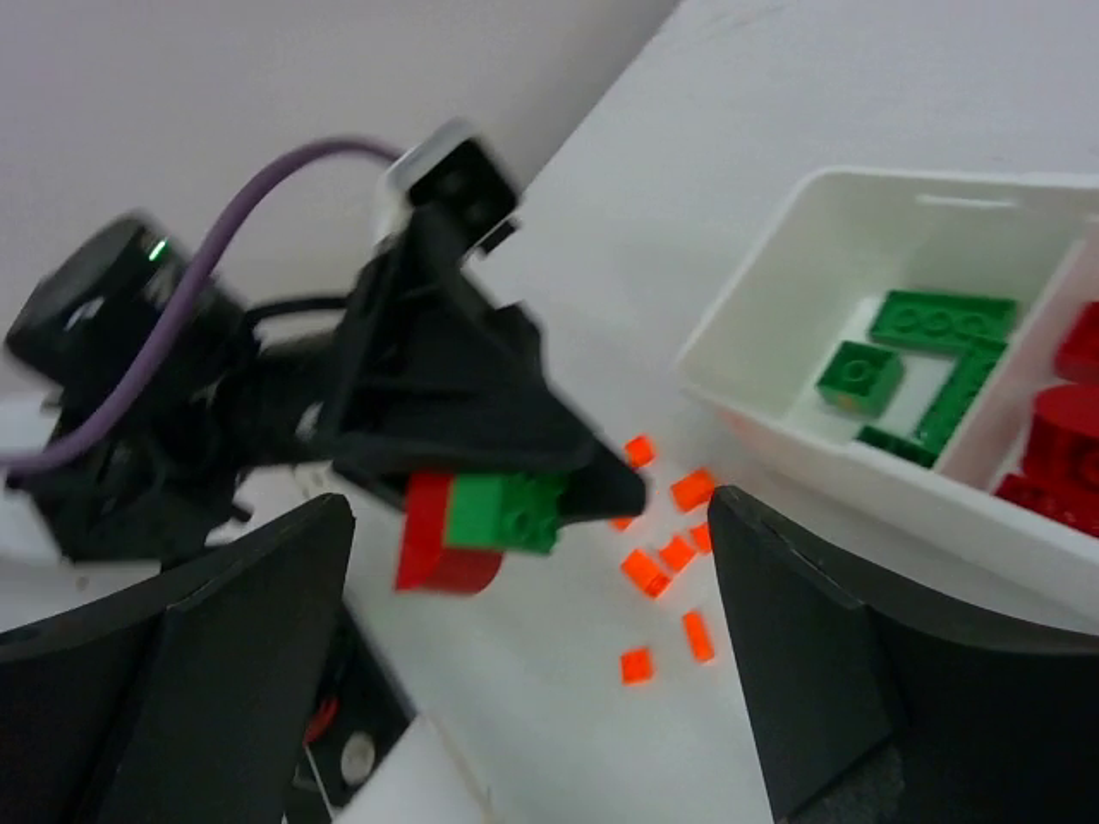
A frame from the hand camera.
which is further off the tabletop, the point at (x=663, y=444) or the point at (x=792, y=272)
point at (x=792, y=272)
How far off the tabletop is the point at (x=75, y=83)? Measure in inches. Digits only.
12.8
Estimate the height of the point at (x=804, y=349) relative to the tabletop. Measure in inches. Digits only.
0.8
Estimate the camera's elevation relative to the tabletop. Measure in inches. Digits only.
13.1
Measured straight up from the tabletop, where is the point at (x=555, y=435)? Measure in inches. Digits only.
8.1
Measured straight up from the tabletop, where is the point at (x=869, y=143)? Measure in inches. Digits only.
0.0
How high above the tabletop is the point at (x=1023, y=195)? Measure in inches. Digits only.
3.4
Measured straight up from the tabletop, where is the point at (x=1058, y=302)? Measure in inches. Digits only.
2.2
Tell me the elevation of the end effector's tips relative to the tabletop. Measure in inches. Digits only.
9.0
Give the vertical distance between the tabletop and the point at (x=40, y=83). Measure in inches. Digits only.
13.4
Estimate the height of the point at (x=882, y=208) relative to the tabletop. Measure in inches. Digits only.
2.7
